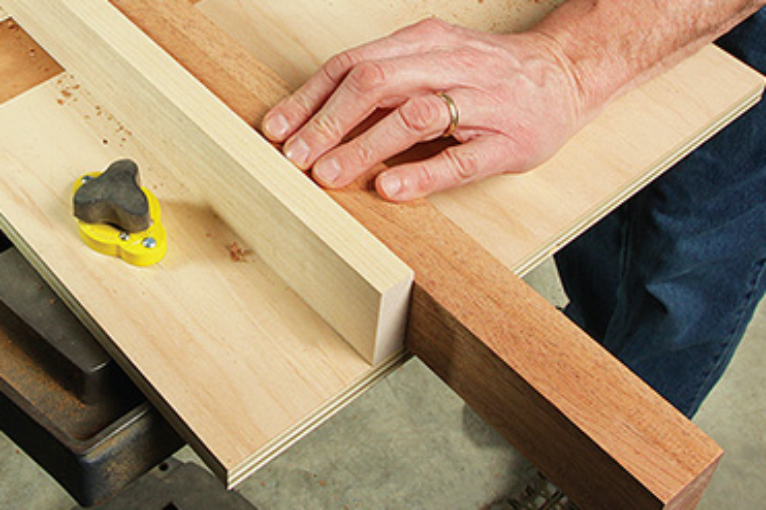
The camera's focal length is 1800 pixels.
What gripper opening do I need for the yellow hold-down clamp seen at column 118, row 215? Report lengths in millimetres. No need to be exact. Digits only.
53
